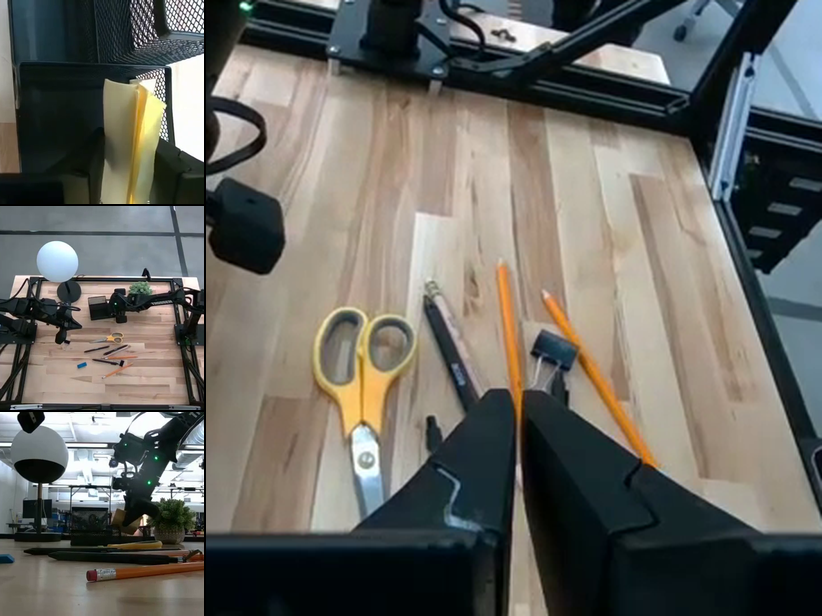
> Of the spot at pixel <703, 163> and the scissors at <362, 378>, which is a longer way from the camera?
the spot at pixel <703, 163>
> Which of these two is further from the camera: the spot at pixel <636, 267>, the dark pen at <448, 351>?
the spot at pixel <636, 267>
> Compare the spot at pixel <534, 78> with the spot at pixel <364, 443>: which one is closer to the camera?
the spot at pixel <364, 443>
